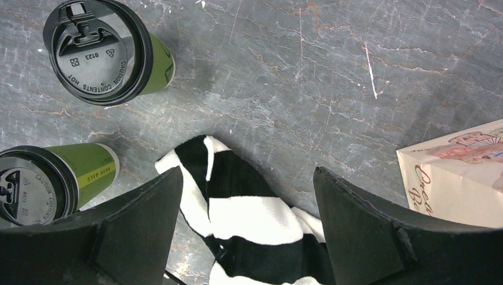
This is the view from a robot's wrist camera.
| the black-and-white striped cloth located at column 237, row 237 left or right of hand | Left |
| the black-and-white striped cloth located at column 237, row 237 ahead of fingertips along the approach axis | 0.028 meters |
